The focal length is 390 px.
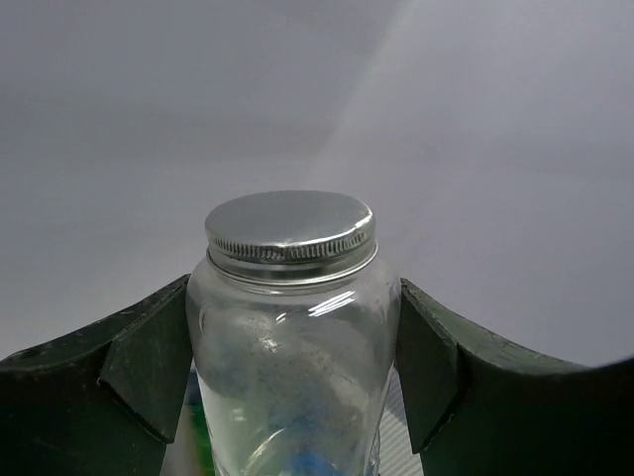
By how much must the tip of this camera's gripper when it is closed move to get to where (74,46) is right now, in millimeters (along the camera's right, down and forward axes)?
(-175, -167, 146)

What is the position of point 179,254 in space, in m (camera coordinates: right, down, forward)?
(-0.204, 0.020, 0.610)

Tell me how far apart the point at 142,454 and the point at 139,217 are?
16.80 inches

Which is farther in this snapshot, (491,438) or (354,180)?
(354,180)

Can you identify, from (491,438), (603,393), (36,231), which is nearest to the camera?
(603,393)

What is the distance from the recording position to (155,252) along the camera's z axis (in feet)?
1.819

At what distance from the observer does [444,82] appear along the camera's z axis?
64.9 cm

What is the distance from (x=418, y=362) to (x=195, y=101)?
16.02 inches

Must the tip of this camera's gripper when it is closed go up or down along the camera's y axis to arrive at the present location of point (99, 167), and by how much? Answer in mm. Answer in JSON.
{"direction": "up", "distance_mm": 91}

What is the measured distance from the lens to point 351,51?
62.3 cm

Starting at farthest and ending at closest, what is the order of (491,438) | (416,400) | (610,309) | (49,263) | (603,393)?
1. (610,309)
2. (49,263)
3. (416,400)
4. (491,438)
5. (603,393)

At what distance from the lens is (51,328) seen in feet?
1.556

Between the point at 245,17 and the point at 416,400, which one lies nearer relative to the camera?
the point at 416,400

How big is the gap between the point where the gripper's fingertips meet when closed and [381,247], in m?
0.633

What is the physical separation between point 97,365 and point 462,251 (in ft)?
2.295

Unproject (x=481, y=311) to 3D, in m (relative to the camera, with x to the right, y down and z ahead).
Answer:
(0.315, 0.128, 0.706)

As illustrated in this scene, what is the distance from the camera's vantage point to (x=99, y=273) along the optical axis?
1.591 feet

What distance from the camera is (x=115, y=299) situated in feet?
1.800

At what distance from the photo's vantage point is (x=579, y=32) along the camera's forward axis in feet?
1.814

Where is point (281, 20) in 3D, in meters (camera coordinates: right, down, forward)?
(-0.033, -0.266, 0.464)

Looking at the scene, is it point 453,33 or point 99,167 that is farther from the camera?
point 453,33

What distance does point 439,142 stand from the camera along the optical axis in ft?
2.216

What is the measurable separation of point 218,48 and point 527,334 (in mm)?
663

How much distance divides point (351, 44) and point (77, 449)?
2.141 ft

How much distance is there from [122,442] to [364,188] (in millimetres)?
701

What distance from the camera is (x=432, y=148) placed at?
26.89 inches

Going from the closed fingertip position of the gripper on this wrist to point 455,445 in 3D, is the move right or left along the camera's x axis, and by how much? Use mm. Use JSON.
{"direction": "right", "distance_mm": 37}
